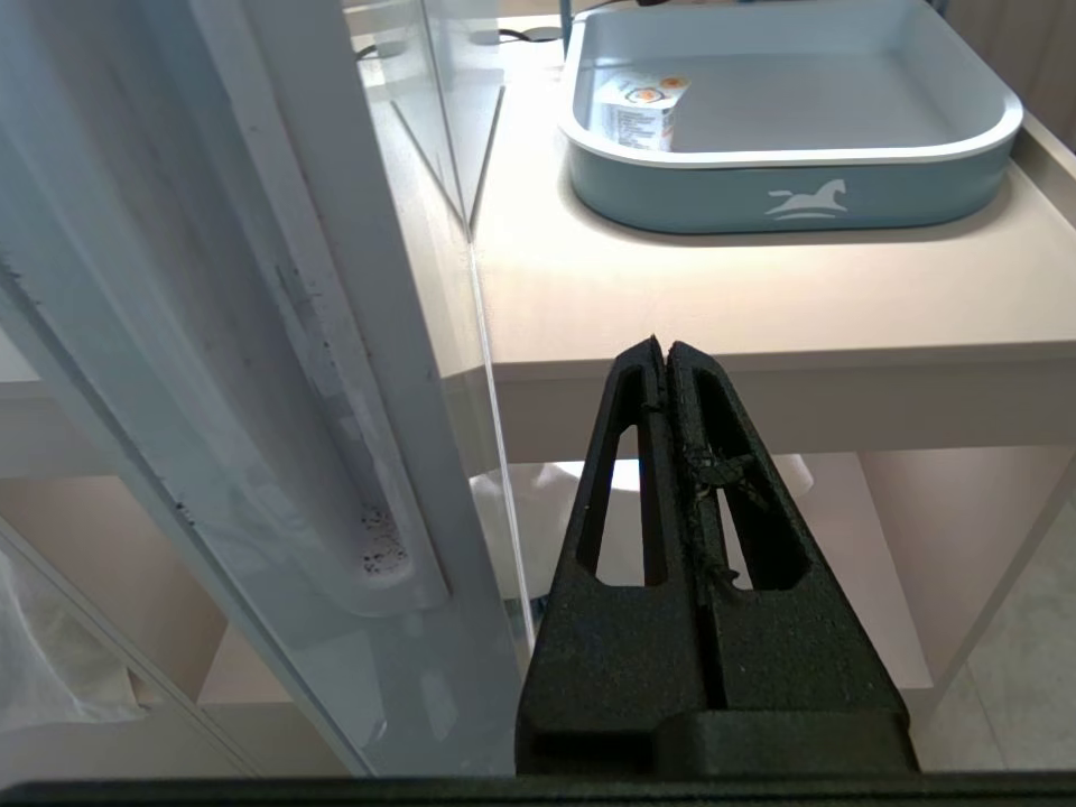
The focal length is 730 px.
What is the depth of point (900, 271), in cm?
48.6
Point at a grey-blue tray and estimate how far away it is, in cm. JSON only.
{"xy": [792, 167], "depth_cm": 48.9}
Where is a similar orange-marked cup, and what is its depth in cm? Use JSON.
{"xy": [645, 112], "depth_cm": 54.4}
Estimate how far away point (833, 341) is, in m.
0.438
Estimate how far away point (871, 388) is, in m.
0.456
